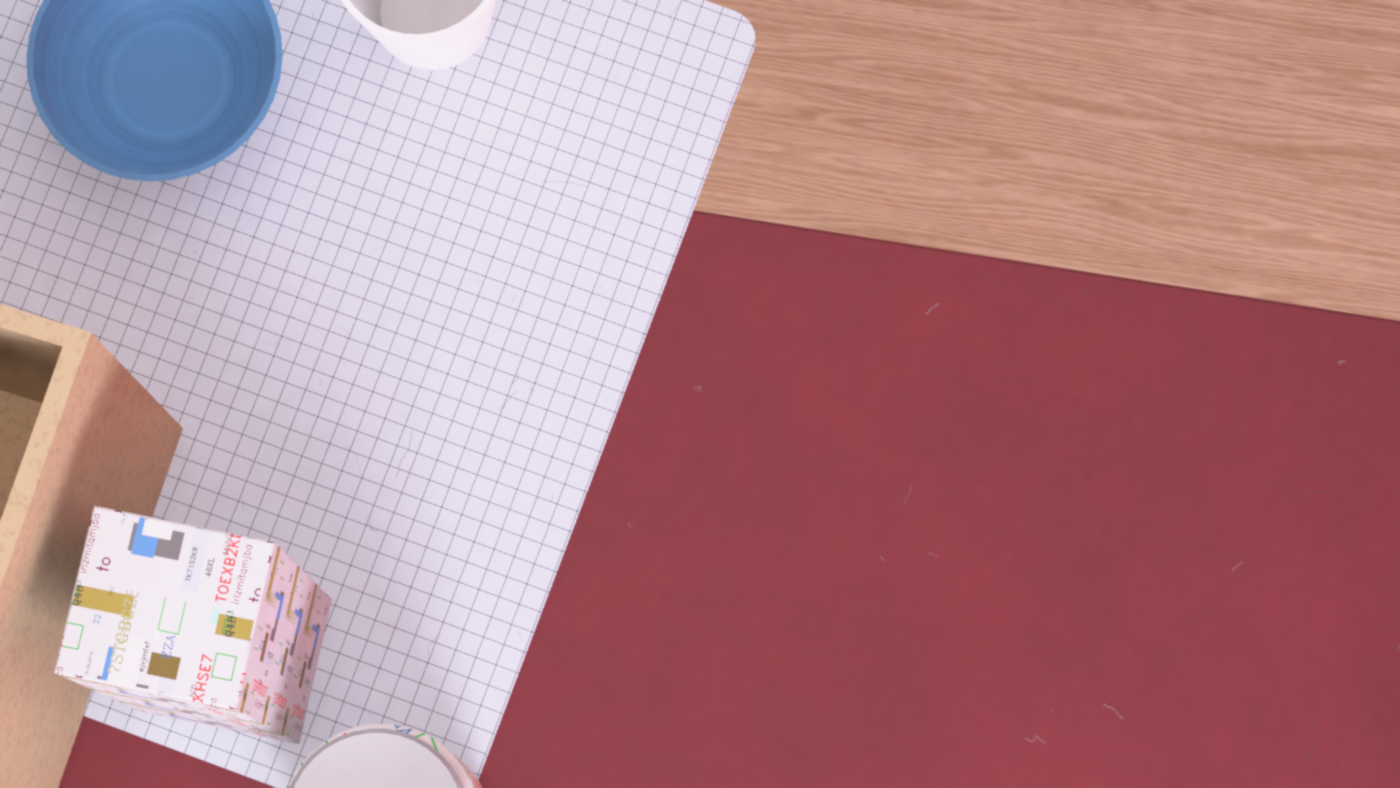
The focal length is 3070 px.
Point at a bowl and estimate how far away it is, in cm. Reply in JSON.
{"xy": [153, 80], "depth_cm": 143.6}
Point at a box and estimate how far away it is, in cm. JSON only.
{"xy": [194, 625], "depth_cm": 119.7}
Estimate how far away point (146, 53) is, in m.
1.439
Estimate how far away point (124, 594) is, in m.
1.199
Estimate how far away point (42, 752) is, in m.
1.330
